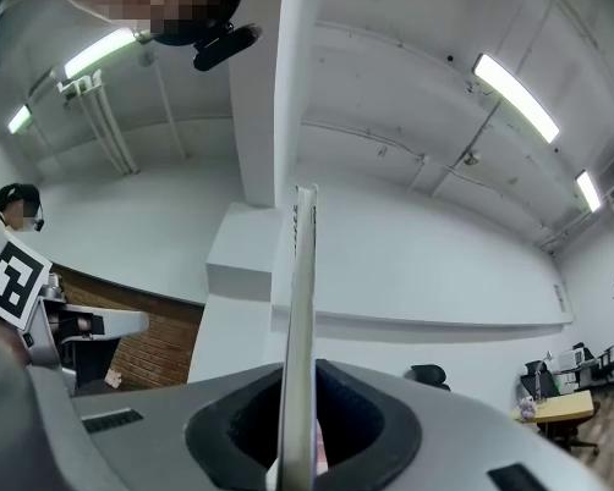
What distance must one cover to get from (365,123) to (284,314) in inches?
81.96

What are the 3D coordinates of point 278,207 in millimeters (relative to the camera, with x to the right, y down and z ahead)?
(-214, -290, 1373)

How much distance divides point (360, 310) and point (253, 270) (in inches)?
29.59

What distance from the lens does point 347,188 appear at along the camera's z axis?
6.295 ft

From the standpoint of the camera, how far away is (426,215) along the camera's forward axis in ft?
6.223

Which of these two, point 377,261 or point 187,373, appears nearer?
point 187,373

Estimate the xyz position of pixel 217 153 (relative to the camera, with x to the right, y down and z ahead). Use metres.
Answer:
(-1.071, -1.135, 2.032)

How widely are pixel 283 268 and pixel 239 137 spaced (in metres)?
0.867

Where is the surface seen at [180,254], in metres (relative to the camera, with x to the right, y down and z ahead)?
(-0.987, 0.049, 1.282)

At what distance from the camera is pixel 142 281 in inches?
43.72

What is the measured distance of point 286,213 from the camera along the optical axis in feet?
5.269

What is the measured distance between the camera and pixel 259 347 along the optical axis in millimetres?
939

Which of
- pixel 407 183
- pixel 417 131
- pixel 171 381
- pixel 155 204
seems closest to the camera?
pixel 171 381

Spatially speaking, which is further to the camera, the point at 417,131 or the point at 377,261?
the point at 417,131

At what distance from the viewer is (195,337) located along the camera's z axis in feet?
3.538

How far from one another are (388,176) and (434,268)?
3.950ft

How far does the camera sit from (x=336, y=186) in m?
1.915

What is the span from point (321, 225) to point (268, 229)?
50.9 centimetres

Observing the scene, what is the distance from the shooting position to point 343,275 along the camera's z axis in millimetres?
1320

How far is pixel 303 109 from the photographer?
5.795ft

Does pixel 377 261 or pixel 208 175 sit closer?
pixel 377 261

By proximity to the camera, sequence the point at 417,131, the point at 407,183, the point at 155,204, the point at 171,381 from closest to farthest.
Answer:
the point at 171,381 < the point at 155,204 < the point at 417,131 < the point at 407,183

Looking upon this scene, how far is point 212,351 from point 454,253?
90.68 inches
